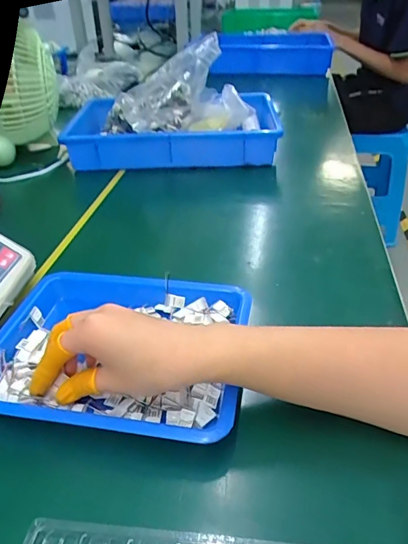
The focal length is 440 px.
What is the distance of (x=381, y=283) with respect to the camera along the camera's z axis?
1.552 feet

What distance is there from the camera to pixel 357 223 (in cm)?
55.4

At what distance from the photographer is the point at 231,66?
1180 mm

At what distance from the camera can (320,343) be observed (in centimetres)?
31.0

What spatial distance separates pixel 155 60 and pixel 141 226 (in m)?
1.175

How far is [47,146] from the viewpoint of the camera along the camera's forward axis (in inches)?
35.25

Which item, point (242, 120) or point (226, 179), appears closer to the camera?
point (226, 179)

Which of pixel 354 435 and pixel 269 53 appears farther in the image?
pixel 269 53

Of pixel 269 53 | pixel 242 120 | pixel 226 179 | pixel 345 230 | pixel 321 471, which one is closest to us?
pixel 321 471

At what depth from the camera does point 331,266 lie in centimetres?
49.7

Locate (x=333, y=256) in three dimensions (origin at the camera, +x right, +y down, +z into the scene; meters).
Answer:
(0.150, -0.018, 0.504)

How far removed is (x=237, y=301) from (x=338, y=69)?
158.3 centimetres

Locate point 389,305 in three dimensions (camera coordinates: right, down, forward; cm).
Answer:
(19.7, 3.6, 46.3)

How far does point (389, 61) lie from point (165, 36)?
31.66 inches

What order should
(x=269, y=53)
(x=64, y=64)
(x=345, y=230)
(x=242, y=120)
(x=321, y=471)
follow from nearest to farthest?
(x=321, y=471) → (x=345, y=230) → (x=242, y=120) → (x=269, y=53) → (x=64, y=64)

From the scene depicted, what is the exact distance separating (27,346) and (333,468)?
0.270 meters

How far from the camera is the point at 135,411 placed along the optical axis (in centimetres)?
33.1

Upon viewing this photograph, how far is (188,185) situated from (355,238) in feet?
0.970

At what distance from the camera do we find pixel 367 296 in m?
0.481

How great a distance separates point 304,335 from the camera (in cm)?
31.5

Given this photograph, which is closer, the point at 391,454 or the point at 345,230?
the point at 391,454

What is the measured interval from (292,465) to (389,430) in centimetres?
7.4

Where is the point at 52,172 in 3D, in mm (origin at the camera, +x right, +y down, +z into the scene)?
(-267, -175, 769)
